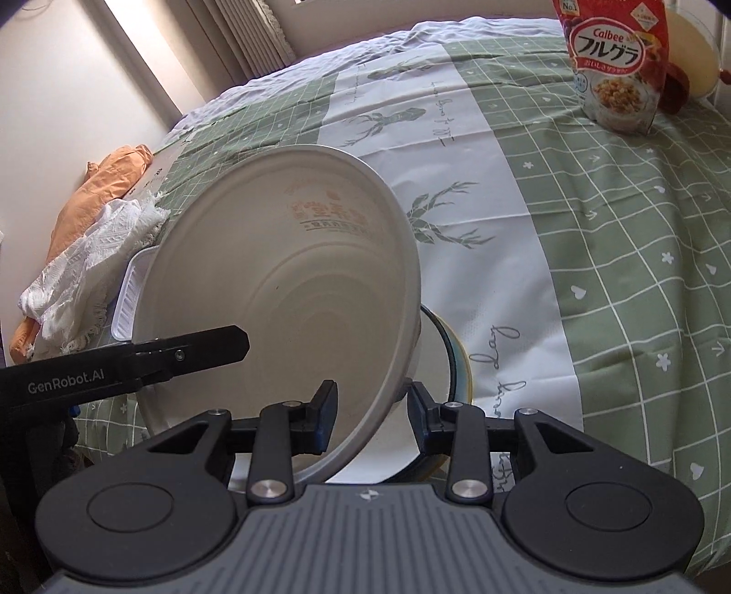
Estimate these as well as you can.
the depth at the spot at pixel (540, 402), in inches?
8.7 in
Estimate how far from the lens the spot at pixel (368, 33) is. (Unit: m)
1.578 m
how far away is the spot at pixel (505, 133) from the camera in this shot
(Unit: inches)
16.5 in
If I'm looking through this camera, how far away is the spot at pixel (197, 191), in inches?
25.1 in
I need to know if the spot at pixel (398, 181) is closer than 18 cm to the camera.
no
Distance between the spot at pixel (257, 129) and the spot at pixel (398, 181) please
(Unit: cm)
52.3 cm
